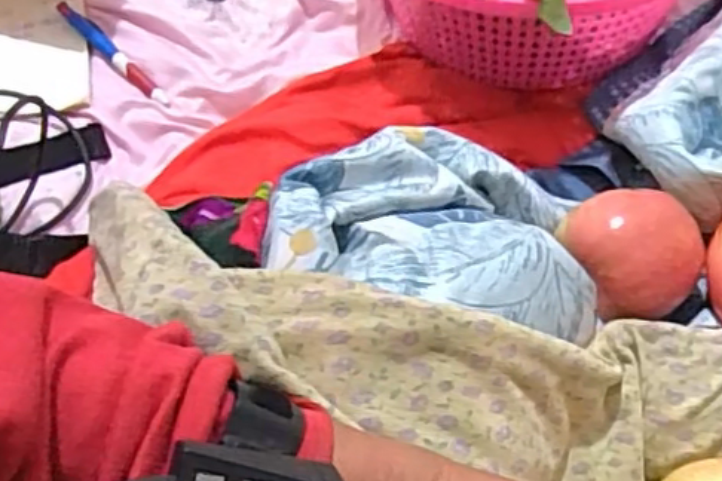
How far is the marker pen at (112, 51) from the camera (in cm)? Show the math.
Opposite edges: (62, 2), (163, 104)
Actual size parallel to the image plane ≈ 12.0 cm
Apparent size = √((163 − 62)² + (104 − 2)²) = 144 px
Focal length ≈ 850 px
Depth = focal length × actual size / apparent size = 850 × 12.0 / 144 = 70.8 cm
